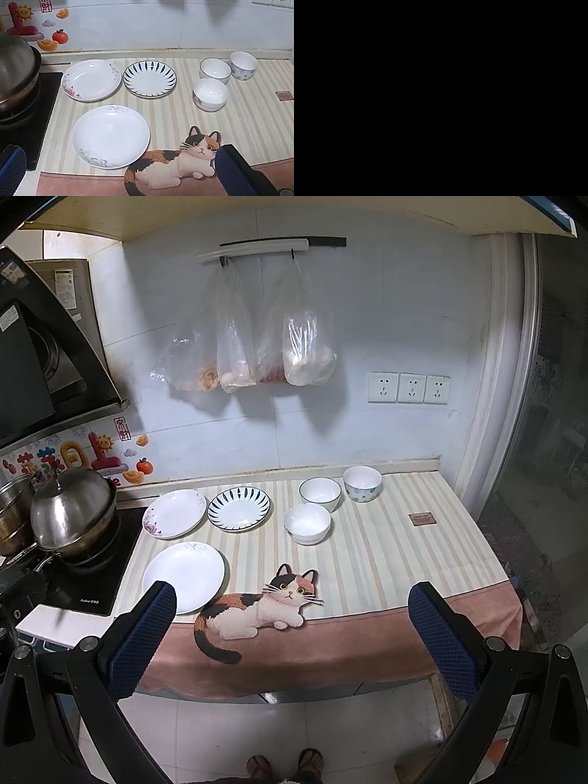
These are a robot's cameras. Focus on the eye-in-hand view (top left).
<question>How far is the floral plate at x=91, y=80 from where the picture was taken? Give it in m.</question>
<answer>0.788 m</answer>
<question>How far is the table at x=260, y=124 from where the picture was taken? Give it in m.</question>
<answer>0.598 m</answer>
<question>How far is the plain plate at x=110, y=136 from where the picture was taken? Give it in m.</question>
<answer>0.603 m</answer>
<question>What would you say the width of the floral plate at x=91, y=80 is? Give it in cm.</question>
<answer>20.6 cm</answer>
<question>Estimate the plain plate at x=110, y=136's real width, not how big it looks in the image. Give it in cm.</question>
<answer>20.5 cm</answer>
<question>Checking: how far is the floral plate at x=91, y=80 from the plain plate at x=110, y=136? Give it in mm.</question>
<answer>249 mm</answer>
